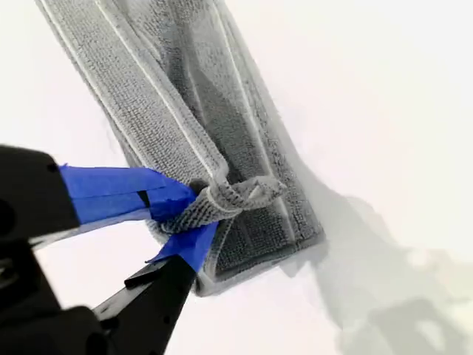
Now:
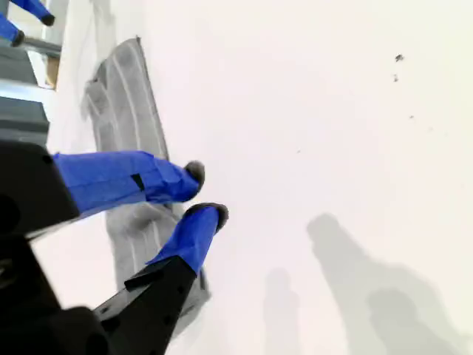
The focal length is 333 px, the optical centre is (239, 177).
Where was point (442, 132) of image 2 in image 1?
out of view
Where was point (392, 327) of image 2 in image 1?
out of view
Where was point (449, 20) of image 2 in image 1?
out of view
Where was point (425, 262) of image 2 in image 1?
out of view
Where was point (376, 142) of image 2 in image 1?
out of view
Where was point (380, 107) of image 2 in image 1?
out of view
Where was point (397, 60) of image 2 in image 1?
out of view
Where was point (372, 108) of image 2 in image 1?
out of view
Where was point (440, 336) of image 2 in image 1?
out of view
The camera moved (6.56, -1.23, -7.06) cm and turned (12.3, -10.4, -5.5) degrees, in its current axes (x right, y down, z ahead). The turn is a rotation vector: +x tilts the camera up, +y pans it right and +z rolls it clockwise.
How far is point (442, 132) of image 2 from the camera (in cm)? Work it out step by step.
In image 1: out of view, so can't triangulate
Depth by eye ≈ 14.6 cm
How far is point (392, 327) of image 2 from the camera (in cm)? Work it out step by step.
In image 1: out of view, so can't triangulate
Depth by eye ≈ 15.9 cm
